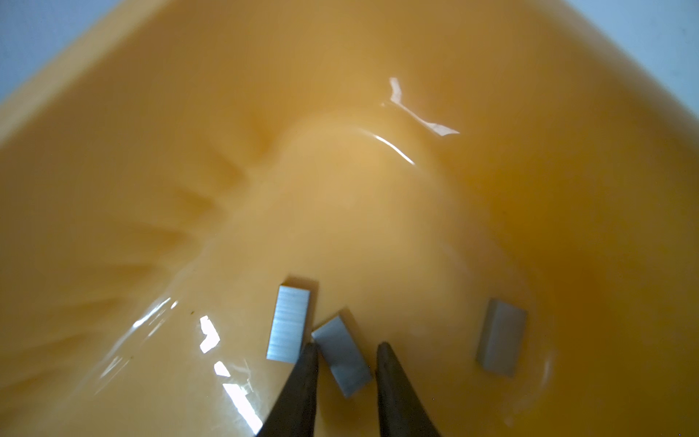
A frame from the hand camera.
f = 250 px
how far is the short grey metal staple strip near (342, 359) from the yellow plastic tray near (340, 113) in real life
Roughly 0.093 meters in a straight line.

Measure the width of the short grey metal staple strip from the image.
0.013 meters

